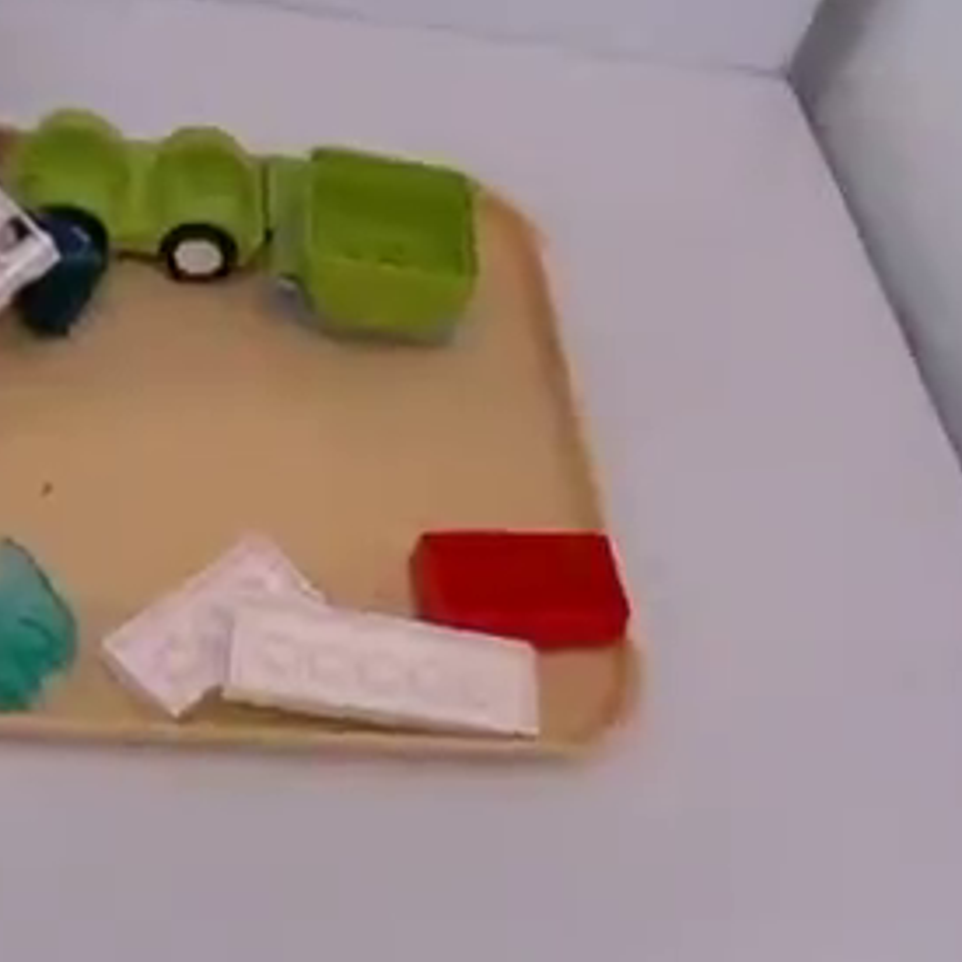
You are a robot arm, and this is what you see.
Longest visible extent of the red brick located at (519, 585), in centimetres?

6.8 cm or so.

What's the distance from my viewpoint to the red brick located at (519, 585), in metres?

Maybe 0.436 m.

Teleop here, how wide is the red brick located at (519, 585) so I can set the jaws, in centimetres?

Looks like 3.5 cm.

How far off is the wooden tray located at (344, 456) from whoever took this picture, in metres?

0.483 m or so.

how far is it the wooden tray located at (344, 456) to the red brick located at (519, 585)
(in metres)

roughly 0.084 m

